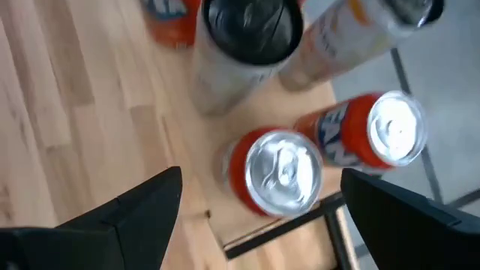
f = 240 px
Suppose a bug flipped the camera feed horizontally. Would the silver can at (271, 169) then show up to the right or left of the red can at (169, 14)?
left
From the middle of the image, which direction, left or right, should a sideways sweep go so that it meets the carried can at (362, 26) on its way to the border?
right
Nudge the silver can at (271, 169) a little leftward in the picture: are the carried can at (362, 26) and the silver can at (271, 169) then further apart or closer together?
further apart
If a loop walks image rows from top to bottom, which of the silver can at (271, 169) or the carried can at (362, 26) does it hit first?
the carried can
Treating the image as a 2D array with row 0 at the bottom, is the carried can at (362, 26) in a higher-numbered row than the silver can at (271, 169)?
yes
